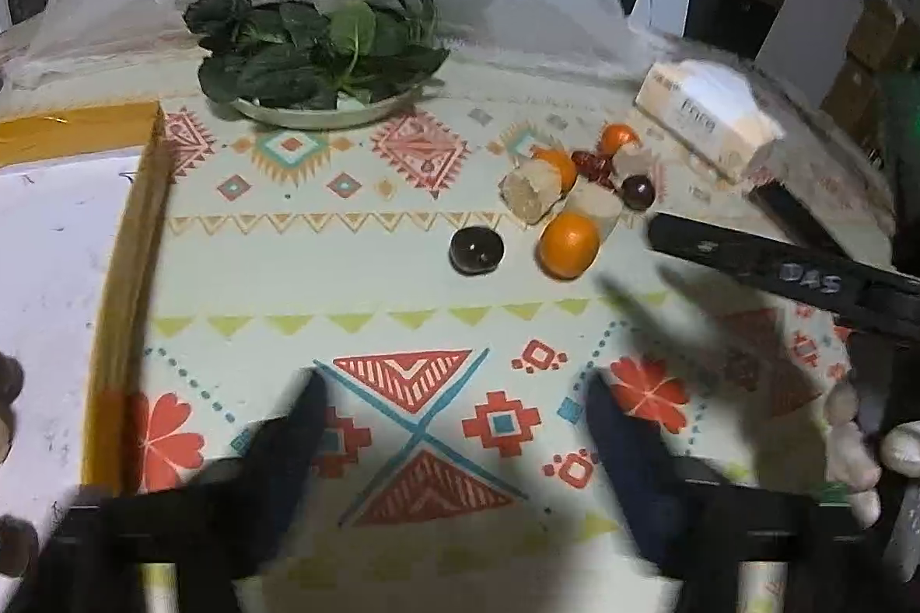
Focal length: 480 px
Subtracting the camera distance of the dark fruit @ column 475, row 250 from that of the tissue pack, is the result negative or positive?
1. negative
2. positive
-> 2.
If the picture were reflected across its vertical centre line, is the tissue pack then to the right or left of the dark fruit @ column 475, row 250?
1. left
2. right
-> 1.
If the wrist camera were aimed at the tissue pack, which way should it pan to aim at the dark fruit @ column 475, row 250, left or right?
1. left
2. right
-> 1.
